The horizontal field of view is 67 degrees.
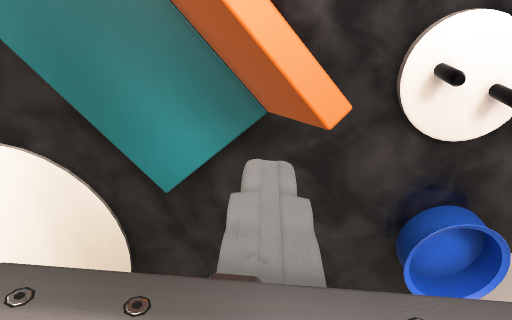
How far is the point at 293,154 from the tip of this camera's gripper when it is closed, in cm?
20.0

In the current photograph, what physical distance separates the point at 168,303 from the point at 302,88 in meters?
0.141

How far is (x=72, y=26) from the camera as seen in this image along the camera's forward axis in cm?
28.8

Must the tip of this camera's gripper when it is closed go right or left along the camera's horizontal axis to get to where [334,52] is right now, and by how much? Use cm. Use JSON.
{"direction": "right", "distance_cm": 6.0}

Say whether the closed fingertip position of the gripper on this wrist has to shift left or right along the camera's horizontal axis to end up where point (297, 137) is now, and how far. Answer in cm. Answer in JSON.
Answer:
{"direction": "right", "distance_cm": 3.3}

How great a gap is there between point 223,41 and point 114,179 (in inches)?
8.04

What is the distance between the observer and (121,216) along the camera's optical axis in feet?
1.296

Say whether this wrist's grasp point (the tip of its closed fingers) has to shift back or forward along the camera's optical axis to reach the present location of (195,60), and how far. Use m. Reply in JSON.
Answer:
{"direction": "forward", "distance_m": 0.133}

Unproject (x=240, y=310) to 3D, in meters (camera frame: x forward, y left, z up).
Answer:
(0.069, 0.003, -0.027)

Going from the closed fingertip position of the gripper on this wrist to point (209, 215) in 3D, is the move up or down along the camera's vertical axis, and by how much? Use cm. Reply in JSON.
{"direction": "down", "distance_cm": 4.8}

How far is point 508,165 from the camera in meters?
0.359

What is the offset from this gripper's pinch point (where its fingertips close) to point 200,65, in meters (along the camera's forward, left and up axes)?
(0.134, 0.048, 0.082)

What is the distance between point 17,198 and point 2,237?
54 mm

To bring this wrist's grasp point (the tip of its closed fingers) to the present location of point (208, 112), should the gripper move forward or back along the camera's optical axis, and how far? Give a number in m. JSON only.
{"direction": "forward", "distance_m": 0.150}

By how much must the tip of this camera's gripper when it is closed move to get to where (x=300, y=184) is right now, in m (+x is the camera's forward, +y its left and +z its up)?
(0.210, -0.038, -0.015)

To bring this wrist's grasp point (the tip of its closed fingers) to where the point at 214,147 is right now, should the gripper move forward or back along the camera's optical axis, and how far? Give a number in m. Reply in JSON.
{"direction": "forward", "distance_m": 0.163}

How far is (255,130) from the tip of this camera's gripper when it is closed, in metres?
0.191

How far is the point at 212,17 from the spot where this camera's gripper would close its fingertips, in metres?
0.105

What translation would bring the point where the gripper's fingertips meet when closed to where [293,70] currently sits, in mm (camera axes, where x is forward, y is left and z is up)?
(24, -13, 52)

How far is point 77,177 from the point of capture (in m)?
0.376
